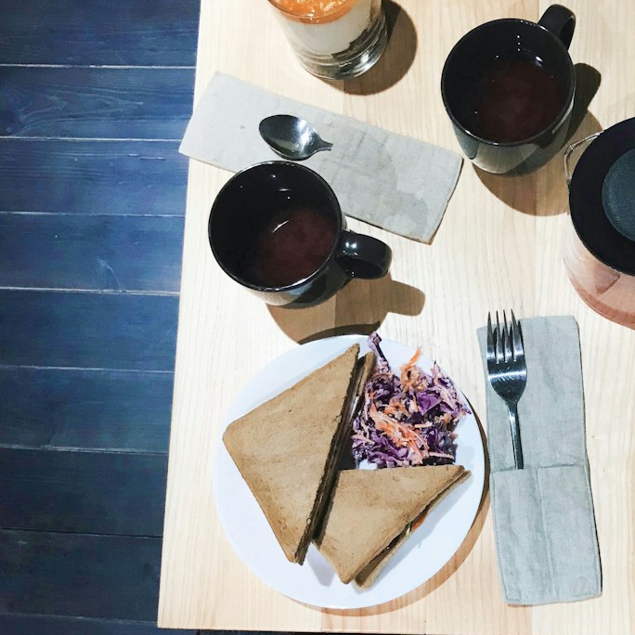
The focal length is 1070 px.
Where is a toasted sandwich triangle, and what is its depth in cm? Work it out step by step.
Location: (295, 448)
Opposite edges: (278, 540), (349, 347)
Apparent size = √((349 − 278)² + (540 − 347)²) = 206 px
True size ≈ 13.8 cm
Distance = focal length × true size / apparent size = 1070 × 13.8 / 206 = 71.7 cm
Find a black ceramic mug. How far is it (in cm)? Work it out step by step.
Location: (289, 236)
Opposite edges: (214, 200), (382, 276)
Apparent size = √((382 − 214)² + (276 − 200)²) = 184 px
True size ≈ 12.4 cm
Distance = focal length × true size / apparent size = 1070 × 12.4 / 184 = 72.1 cm
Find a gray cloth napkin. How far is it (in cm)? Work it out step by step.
Location: (548, 474)
Opposite edges: (542, 317), (545, 601)
Apparent size = √((545 − 542)² + (601 − 317)²) = 284 px
True size ≈ 19.5 cm
Distance = focal length × true size / apparent size = 1070 × 19.5 / 284 = 73.5 cm
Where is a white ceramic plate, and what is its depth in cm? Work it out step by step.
Location: (317, 566)
Opposite edges: (223, 422), (446, 563)
Apparent size = √((446 − 223)² + (563 − 422)²) = 264 px
True size ≈ 17.8 cm
Distance = focal length × true size / apparent size = 1070 × 17.8 / 264 = 72.1 cm
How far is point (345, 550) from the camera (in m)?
0.702
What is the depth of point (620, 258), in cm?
65.1
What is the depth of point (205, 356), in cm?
76.1
